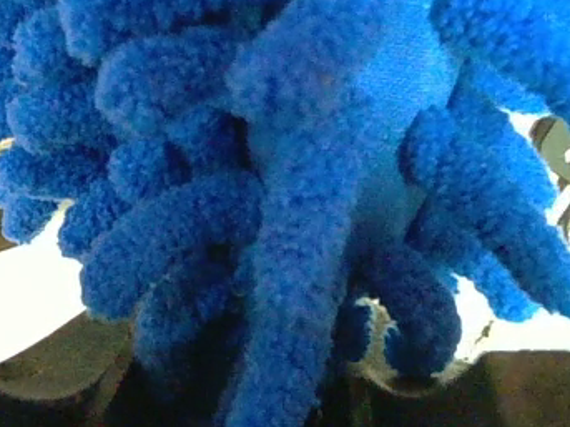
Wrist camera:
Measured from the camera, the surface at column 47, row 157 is 8.8 cm away.
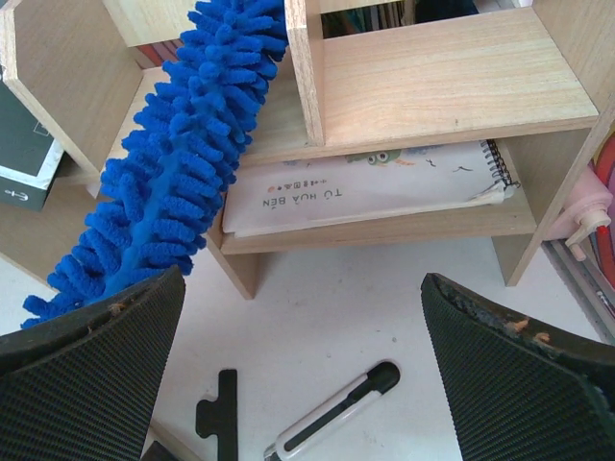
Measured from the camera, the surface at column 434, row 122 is 26.9 cm away.
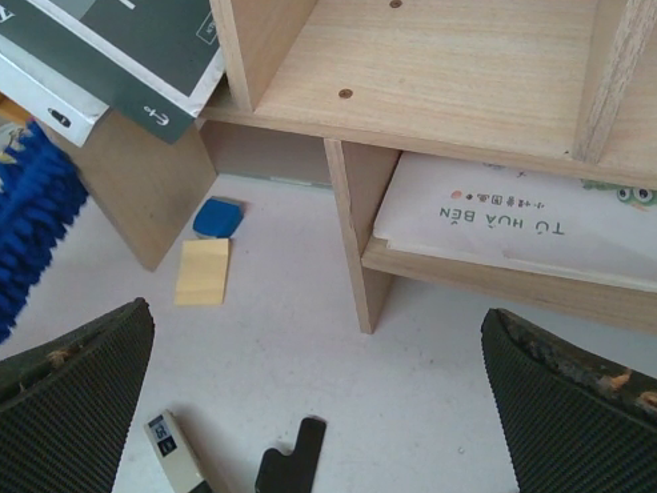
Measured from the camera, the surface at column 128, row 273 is 57.1 cm away.
